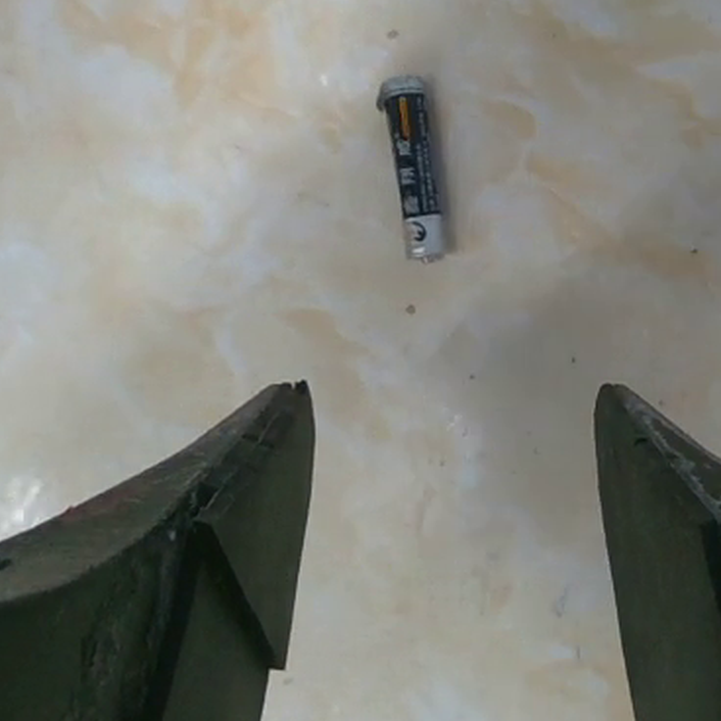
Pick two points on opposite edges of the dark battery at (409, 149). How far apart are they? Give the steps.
Actual size: about 4.3 cm
Opposite edges: (399, 76), (426, 260)
Size in pixels = sqrt((426 - 399)^2 + (260 - 76)^2) = 186 px
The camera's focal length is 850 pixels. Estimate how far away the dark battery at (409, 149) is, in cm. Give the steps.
Depth = focal length * actual size / size in pixels = 850 * 4.3 / 186 = 19.7 cm
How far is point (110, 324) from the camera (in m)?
0.23
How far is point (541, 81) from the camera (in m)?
0.20
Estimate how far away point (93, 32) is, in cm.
22.9
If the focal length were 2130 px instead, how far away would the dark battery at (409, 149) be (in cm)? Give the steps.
Depth = focal length * actual size / size in pixels = 2130 * 4.3 / 186 = 49.2 cm
